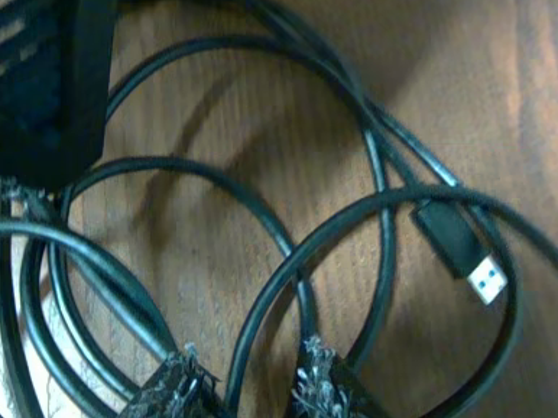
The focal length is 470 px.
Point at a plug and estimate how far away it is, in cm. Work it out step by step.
Pixel: (440, 220)
Edges: (427, 202), (494, 296)
Size in the image = √((494 − 427)² + (296 − 202)²) = 115 px
Physical size ≈ 3.8 cm
Distance from the camera = focal length × physical size / size in the image = 470 × 3.8 / 115 = 15.5 cm
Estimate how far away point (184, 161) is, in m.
0.15
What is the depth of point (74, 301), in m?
0.14
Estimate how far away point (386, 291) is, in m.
0.15
